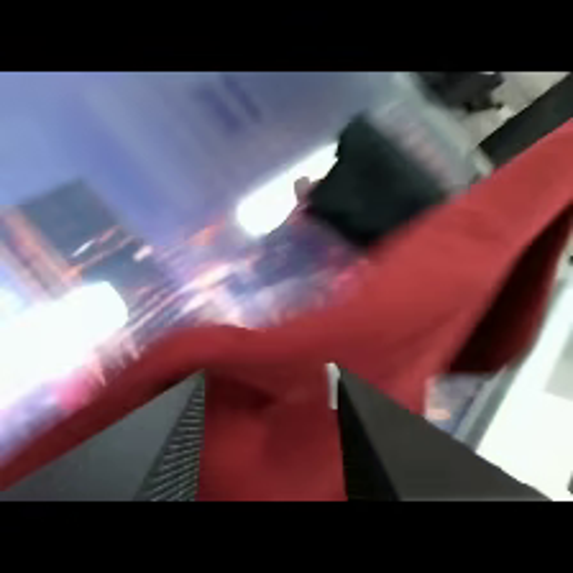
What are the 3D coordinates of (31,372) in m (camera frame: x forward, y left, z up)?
(0.502, 0.192, -0.062)

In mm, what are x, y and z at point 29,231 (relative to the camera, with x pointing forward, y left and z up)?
(549, 213, 58)

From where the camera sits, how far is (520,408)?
0.81 meters

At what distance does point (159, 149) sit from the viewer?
672 mm

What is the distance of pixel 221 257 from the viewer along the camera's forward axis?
25.86 inches

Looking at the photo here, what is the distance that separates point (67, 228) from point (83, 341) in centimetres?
11.1

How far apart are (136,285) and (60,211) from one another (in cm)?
9.9

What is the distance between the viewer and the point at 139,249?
0.61 metres

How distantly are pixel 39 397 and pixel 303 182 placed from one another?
428mm

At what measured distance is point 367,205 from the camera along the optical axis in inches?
30.73

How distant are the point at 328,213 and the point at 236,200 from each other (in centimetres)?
13.0

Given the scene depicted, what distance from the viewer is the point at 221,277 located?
646mm

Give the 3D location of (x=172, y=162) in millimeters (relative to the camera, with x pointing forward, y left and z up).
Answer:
(673, 104, 147)

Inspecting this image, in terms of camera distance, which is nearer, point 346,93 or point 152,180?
point 152,180

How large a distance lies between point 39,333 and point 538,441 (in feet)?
2.08

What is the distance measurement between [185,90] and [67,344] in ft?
1.19

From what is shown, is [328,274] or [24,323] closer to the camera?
[24,323]

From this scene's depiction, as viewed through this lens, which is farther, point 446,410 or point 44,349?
point 446,410

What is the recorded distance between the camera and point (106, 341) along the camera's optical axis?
1.793ft

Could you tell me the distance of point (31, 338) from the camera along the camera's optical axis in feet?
1.68

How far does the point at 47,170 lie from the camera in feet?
1.92
